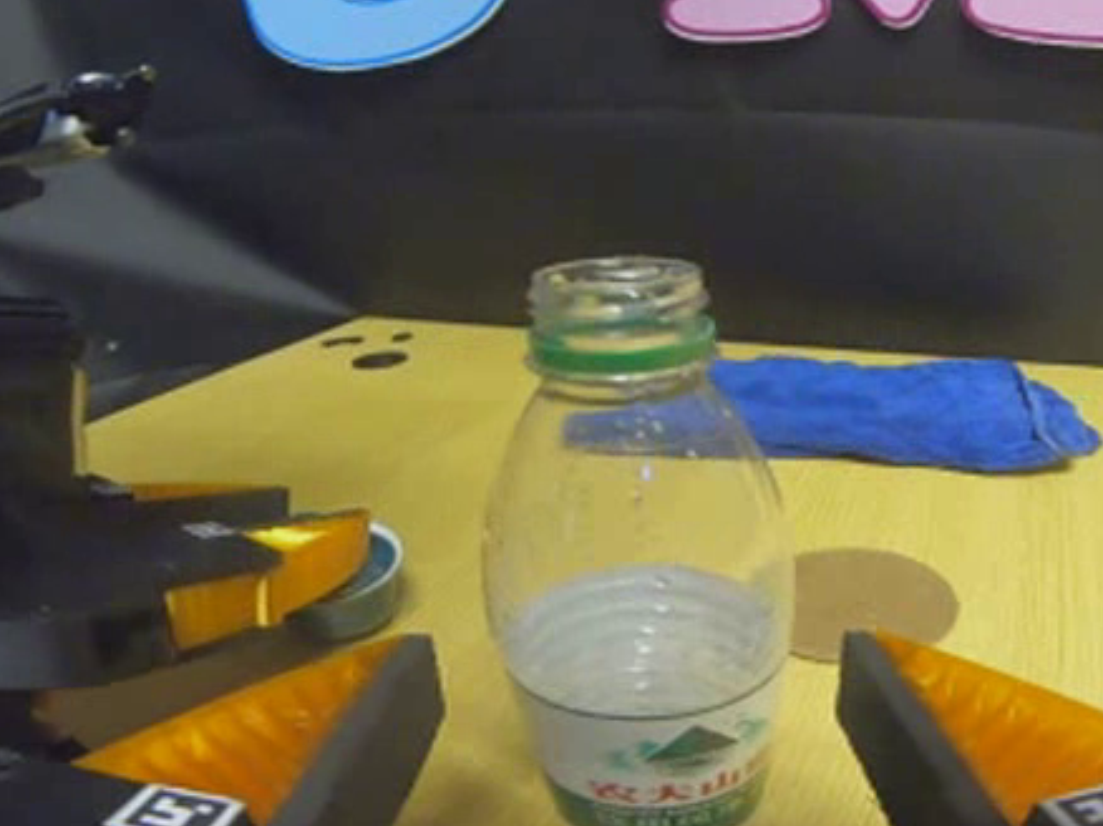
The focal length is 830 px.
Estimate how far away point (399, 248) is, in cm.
80.2
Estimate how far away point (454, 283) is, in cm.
81.4
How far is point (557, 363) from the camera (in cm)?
16.5
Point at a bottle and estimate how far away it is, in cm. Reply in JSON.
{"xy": [640, 537], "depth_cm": 16.7}
